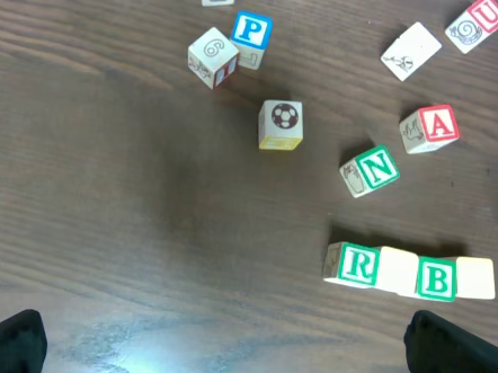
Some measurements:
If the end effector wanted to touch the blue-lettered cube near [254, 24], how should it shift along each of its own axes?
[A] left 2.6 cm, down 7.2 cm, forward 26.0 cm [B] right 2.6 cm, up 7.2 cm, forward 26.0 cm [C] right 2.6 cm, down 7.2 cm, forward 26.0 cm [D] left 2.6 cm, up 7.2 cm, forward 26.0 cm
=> [B]
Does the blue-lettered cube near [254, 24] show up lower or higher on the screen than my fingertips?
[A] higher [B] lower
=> [A]
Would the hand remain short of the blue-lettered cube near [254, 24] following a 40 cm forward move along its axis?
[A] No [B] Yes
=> [A]
